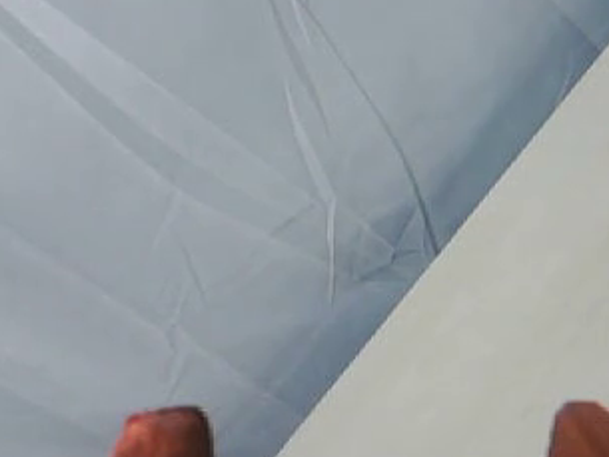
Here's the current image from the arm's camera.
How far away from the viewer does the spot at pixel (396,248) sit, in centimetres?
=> roughly 78.8 centimetres
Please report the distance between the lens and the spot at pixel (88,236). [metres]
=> roughly 0.700 metres
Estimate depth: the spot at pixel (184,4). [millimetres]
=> roughly 674 millimetres
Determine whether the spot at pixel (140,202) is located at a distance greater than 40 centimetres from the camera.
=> yep
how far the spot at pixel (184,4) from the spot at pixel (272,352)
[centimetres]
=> roughly 27.5 centimetres
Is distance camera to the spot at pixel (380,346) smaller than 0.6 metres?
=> nope
